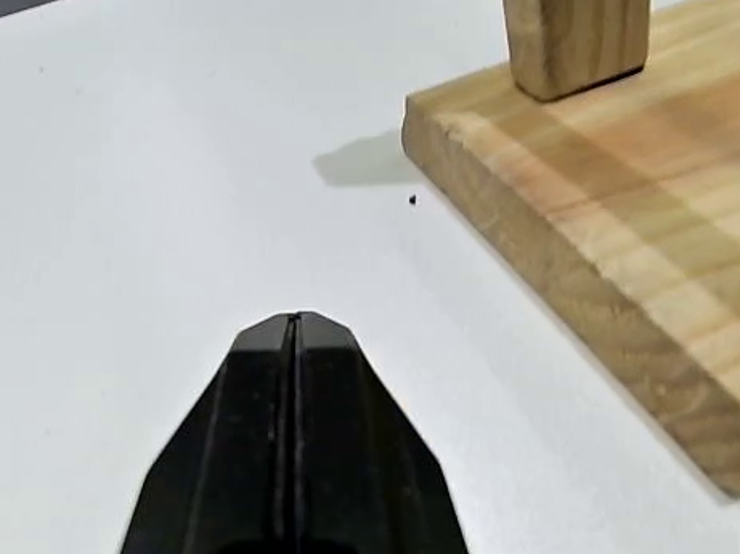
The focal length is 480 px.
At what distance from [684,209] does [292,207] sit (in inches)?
4.79

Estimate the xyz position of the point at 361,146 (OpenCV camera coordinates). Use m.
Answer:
(-0.004, -0.054, 0.208)

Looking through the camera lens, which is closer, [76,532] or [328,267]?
[76,532]

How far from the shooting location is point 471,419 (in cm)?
12.2

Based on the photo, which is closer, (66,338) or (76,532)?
(76,532)

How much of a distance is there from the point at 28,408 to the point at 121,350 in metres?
0.030

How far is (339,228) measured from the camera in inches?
6.95

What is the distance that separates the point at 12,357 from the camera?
0.484 feet

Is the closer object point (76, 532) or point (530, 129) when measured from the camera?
point (76, 532)

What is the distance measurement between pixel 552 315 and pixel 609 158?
1.96 inches

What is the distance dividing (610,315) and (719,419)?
0.031 metres

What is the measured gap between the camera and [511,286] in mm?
152

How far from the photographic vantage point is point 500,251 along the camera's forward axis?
161 mm

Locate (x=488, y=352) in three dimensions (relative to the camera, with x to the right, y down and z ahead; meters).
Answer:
(0.032, 0.021, 0.135)

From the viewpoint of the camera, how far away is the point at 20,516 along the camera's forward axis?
0.113m

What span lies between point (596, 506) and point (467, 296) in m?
0.065

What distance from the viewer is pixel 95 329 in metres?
0.154

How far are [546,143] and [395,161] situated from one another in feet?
0.193

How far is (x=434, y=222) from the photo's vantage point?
17.5 cm

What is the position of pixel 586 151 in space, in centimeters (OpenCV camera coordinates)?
(6.4, -3.7, 15.6)

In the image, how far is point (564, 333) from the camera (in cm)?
13.8
